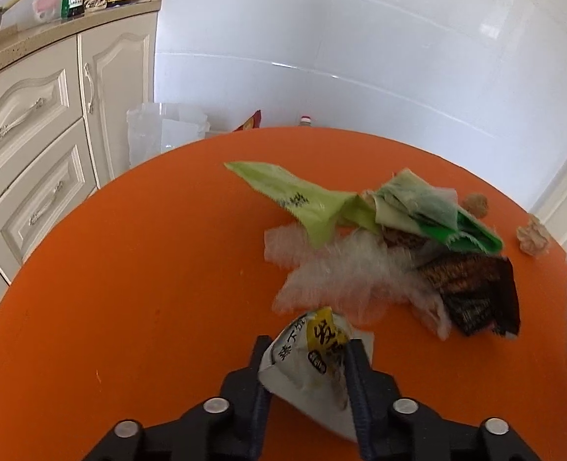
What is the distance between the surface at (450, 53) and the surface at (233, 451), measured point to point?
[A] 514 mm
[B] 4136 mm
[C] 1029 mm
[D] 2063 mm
C
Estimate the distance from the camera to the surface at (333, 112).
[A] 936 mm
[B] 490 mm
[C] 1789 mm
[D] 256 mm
A
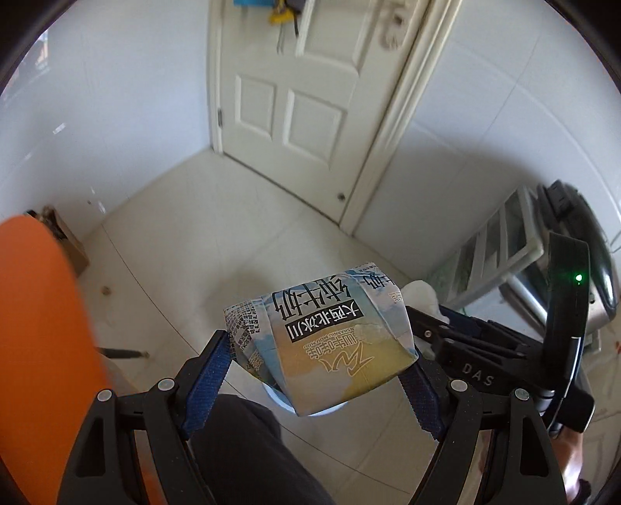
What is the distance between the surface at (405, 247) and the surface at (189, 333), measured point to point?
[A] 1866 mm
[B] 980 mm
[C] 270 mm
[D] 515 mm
B
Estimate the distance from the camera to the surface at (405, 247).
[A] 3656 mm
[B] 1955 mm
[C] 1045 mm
C
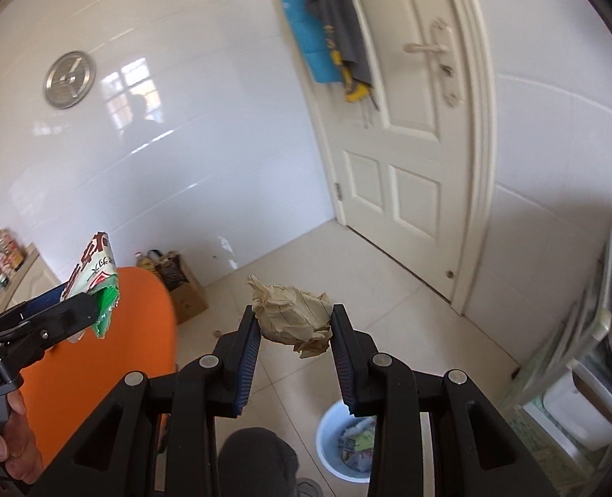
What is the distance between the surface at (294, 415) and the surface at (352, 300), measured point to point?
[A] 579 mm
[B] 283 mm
A
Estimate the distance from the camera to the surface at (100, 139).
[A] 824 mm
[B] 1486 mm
A
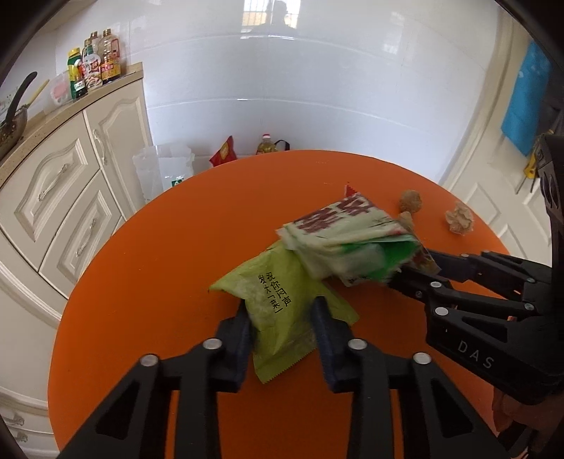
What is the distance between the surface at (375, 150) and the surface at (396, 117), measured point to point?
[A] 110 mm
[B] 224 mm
B
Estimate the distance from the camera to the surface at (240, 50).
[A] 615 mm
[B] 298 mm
A
